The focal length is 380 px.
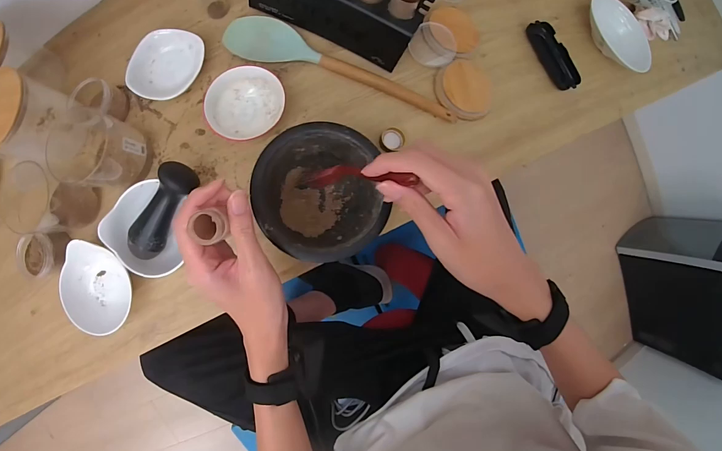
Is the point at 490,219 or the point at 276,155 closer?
the point at 490,219

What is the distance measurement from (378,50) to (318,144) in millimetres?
159

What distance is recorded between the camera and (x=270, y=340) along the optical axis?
0.302m

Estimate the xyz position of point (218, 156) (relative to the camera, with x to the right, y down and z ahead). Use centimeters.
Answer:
(-16.8, -8.7, 42.7)

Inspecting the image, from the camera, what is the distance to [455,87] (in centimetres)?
44.9

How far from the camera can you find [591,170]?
1202 millimetres

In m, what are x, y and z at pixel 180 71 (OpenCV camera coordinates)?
(-0.216, -0.203, 0.408)

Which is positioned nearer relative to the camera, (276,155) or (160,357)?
(276,155)

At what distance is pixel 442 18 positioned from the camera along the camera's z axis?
1.499 feet

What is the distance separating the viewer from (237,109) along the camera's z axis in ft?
1.394

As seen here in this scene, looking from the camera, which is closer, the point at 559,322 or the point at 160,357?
the point at 559,322

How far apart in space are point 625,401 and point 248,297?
0.349m

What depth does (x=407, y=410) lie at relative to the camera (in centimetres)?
39.1

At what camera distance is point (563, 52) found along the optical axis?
0.472m

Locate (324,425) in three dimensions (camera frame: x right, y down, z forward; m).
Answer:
(-0.046, 0.280, 0.476)

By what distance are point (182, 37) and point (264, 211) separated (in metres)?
0.263

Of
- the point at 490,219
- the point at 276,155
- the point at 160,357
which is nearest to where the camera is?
the point at 490,219

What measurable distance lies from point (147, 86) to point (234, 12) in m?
0.153

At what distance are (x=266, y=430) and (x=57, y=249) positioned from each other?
0.352 metres

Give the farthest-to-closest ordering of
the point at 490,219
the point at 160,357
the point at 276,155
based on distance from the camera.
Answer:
the point at 160,357 → the point at 276,155 → the point at 490,219

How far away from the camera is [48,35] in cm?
37.6

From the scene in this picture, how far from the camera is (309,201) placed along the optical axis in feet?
1.326

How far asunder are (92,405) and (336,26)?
1.535 m
